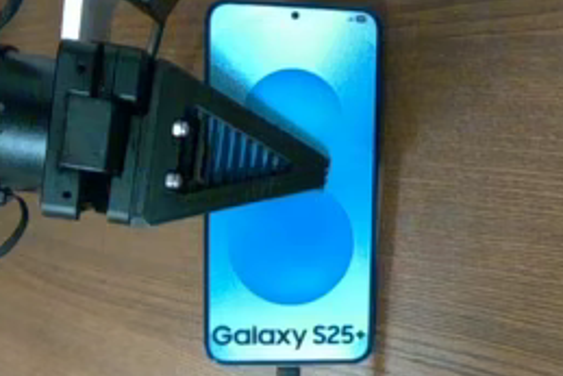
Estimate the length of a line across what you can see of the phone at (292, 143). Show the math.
Actual span ≈ 15.9 cm
Endpoints: (290, 362), (294, 6)
Span in pixels = √((294 - 290)² + (362 - 6)²) = 356 px
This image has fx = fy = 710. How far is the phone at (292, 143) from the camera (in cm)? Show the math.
Distance = focal length · actual span / span in pixels = 710 · 15.9 / 356 = 31.7 cm
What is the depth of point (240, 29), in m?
0.306
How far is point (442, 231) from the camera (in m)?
0.307
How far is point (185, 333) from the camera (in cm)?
42.8
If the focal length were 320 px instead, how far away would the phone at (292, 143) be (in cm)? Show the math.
Distance = focal length · actual span / span in pixels = 320 · 15.9 / 356 = 14.3 cm
